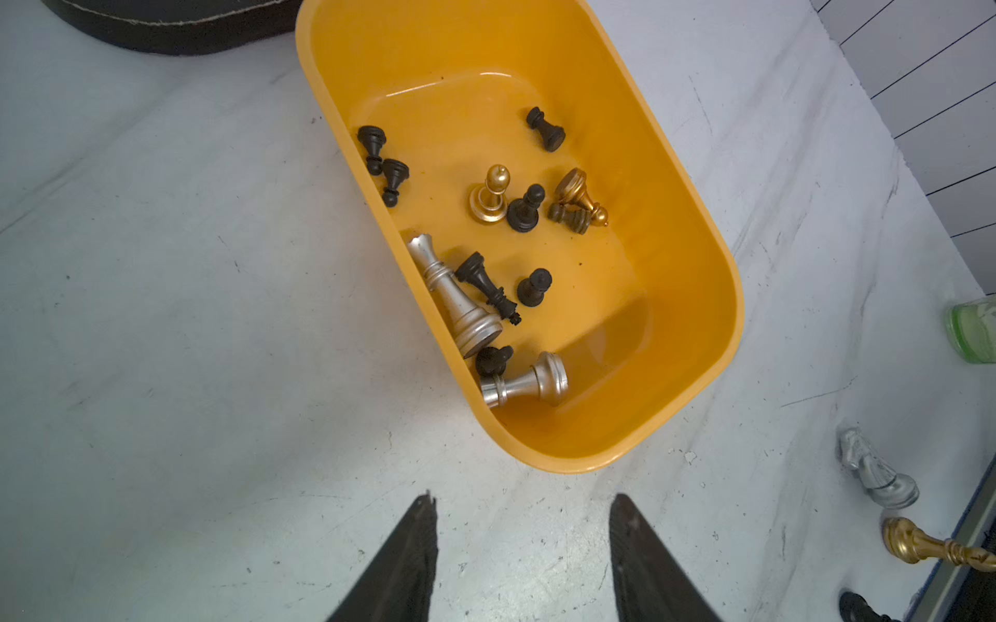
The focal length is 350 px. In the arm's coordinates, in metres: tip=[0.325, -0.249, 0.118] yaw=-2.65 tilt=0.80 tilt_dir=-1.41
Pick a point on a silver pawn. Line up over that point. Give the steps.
Silver pawn: pixel (531, 380)
Going straight down, the gripper lands at: (451, 464)
Gap right in the picture ≈ 0.037 m
Gap up in the picture ≈ 0.040 m
Picture right, in the arm's axes = (cos(yaw), sin(yaw)) = (cos(-2.65), sin(-2.65)) = (-0.882, -0.472)
Picture up, in the arm's axes = (-sin(yaw), cos(yaw)) = (0.472, -0.882)
Move = gap right · picture right + gap up · picture up = 0.037 · (-0.882, -0.472) + 0.040 · (0.472, -0.882) = (-0.014, -0.053) m
New position = tip + move = (0.325, -0.249) + (-0.014, -0.053) = (0.311, -0.302) m
Distance to move = √((-0.014)² + (-0.053)²) = 0.055 m
Lined up before moving (within 0.02 m)? 0.055 ≥ 0.02, so no
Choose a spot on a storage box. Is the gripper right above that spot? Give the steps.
Storage box: pixel (685, 281)
Going straight down, the gripper lands at: (451, 464)
Gap right in the picture ≈ 0.133 m
Gap up in the picture ≈ 0.098 m
Picture right, in the arm's axes = (cos(yaw), sin(yaw)) = (cos(-2.65), sin(-2.65)) = (-0.882, -0.472)
Picture up, in the arm's axes = (-sin(yaw), cos(yaw)) = (0.472, -0.882)
Move = gap right · picture right + gap up · picture up = 0.133 · (-0.882, -0.472) + 0.098 · (0.472, -0.882) = (-0.071, -0.149) m
New position = tip + move = (0.325, -0.249) + (-0.071, -0.149) = (0.254, -0.398) m
Distance to move = √((-0.071)² + (-0.149)²) = 0.165 m
Lined up (within 0.02 m)? 0.165 ≥ 0.02, so no
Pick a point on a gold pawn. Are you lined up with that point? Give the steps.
Gold pawn: pixel (490, 196)
Going straight down, the gripper lands at: (451, 464)
Gap right in the picture ≈ 0.014 m
Gap up in the picture ≈ 0.140 m
Picture right, in the arm's axes = (cos(yaw), sin(yaw)) = (cos(-2.65), sin(-2.65)) = (-0.882, -0.472)
Picture up, in the arm's axes = (-sin(yaw), cos(yaw)) = (0.472, -0.882)
Move = gap right · picture right + gap up · picture up = 0.014 · (-0.882, -0.472) + 0.140 · (0.472, -0.882) = (0.054, -0.130) m
New position = tip + move = (0.325, -0.249) + (0.054, -0.130) = (0.379, -0.379) m
Distance to move = √(0.054² + (-0.130)²) = 0.141 m
Lined up (within 0.02 m)? 0.141 ≥ 0.02, so no
